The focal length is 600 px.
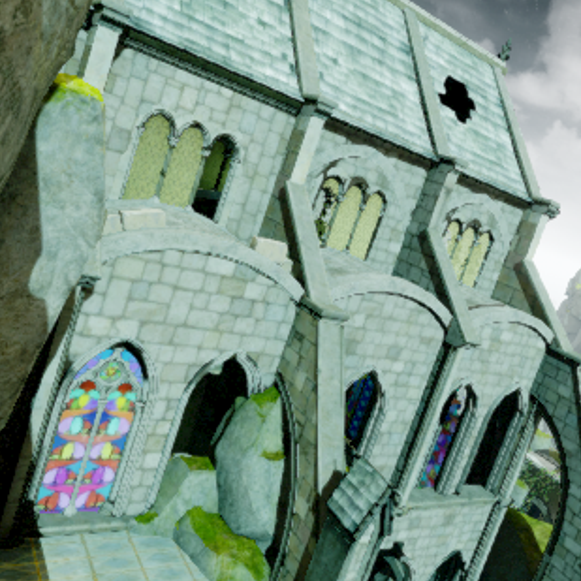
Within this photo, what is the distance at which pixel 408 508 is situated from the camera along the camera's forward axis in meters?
20.1

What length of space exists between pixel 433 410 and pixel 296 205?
26.2 feet

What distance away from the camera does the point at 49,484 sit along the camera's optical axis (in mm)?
28094

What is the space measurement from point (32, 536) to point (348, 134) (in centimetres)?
1376

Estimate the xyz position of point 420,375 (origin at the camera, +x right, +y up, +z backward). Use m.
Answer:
(4.24, -2.67, -19.23)

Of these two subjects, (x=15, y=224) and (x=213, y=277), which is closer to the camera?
(x=15, y=224)

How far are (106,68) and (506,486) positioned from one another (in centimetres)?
2004

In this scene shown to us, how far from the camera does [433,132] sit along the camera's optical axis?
20.9 metres

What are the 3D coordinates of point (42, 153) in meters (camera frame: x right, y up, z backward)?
(-3.15, 1.79, -7.94)

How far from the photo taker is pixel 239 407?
16154 millimetres

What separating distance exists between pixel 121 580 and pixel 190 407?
694 inches

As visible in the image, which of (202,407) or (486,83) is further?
(202,407)

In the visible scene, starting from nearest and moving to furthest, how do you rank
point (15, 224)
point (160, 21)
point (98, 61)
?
point (15, 224)
point (98, 61)
point (160, 21)

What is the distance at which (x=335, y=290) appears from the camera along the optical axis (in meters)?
16.3

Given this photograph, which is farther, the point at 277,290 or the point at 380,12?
the point at 380,12

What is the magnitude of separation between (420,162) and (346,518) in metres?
12.7

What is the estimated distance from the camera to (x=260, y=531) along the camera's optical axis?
1529cm

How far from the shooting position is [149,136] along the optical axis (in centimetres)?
2545

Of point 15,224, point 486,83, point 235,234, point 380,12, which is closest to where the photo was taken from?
point 15,224

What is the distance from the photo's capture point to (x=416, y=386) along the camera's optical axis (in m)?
19.3

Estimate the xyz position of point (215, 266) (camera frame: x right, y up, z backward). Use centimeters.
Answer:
(-171, 62, -1428)

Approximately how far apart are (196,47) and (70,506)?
11.7 meters

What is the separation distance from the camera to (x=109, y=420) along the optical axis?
94.5ft
